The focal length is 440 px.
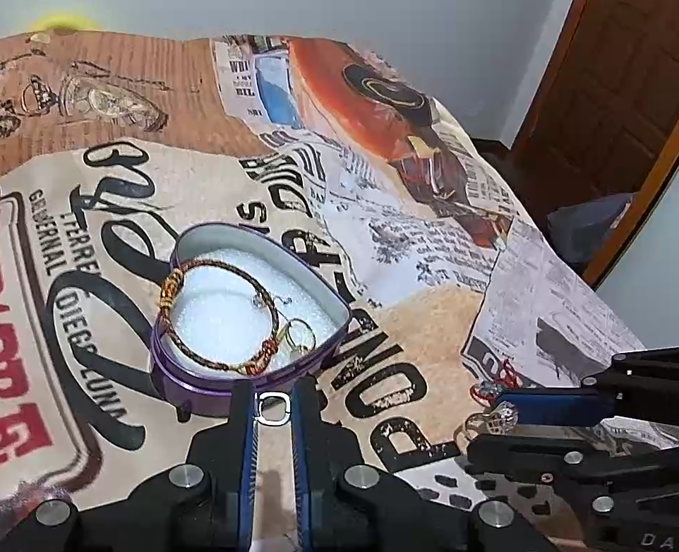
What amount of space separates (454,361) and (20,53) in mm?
573

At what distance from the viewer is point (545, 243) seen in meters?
0.46

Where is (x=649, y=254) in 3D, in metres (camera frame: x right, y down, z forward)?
(0.942, -0.067, 1.059)

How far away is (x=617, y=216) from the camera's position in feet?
4.69

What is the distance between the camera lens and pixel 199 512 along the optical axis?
6.9 cm

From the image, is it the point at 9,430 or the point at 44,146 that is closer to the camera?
the point at 9,430

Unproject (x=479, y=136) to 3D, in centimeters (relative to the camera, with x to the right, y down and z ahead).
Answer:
(75.4, -72.6, 212.8)

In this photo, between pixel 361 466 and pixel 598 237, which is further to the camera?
pixel 598 237

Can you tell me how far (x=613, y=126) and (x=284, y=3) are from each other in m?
1.46

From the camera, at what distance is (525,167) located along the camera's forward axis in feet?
6.79

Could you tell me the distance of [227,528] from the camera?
6.6 cm

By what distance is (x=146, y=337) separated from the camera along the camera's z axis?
0.682 ft

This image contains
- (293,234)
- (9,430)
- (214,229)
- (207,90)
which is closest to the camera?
(9,430)

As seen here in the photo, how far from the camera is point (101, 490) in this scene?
5.37 inches

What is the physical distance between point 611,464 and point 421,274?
18.3 cm

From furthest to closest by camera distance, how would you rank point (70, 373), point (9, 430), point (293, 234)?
point (293, 234), point (70, 373), point (9, 430)

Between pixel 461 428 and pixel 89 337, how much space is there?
19.0cm

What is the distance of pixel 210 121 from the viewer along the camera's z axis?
0.48 metres

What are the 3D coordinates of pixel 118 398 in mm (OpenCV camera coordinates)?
(-101, 57, 177)

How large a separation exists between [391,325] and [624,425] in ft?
0.59

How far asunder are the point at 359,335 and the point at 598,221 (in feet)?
5.34

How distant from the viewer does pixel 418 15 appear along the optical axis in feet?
4.76

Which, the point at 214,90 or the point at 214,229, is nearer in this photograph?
the point at 214,229
